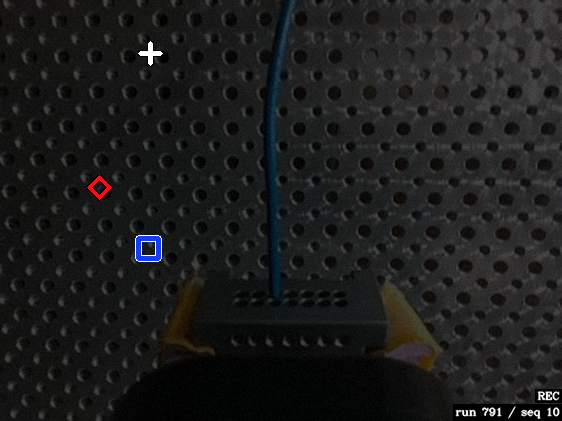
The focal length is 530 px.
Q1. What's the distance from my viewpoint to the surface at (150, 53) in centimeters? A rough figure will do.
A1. 31 cm

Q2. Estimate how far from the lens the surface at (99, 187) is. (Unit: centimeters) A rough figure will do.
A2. 33 cm

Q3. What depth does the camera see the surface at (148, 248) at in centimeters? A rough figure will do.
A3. 33 cm

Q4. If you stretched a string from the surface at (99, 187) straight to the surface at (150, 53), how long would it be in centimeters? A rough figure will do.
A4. 9 cm

